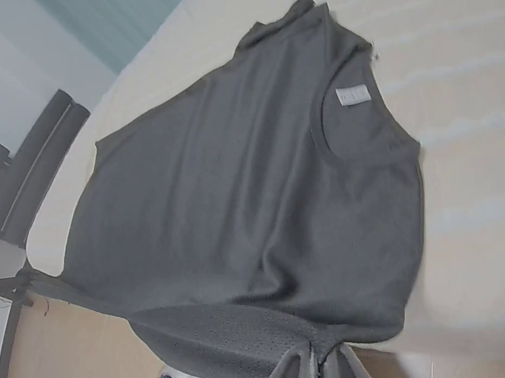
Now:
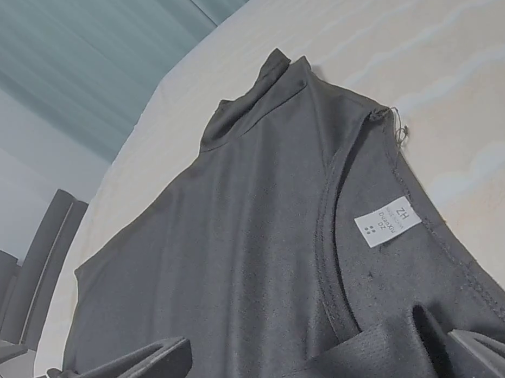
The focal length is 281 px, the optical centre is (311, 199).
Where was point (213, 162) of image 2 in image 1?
[244, 63]
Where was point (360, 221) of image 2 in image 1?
[339, 92]
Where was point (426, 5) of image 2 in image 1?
out of view
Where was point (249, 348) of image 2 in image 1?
[261, 156]
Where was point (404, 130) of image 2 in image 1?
[375, 56]
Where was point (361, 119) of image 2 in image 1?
[353, 46]
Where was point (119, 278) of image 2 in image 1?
[148, 140]
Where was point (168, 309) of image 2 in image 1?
[198, 149]
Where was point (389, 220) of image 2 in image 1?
[354, 94]
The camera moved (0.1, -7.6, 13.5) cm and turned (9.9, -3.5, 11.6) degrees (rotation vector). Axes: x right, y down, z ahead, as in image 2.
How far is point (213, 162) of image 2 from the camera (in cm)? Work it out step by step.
In image 1: (244, 63)
Lens distortion: too large to triangulate
Depth ≈ 32.0 cm
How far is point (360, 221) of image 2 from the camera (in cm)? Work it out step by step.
In image 1: (339, 92)
Lens distortion: small
Corrected for the turn = (339, 92) rotated by (-9.9, 3.5, -11.6) degrees = (338, 139)
Disparity in y = 139 - 221 = -82 px
Pixels from centre = 139 - 199 = -60 px
Depth = (focal length · move down - pixels from centre · move ahead) / disparity = (281 · (-7.6) - (-60) · 13.5) / (-82) = (-2135.6 - (-810)) / (-82) = -1325.6 / (-82) = 16.2 cm
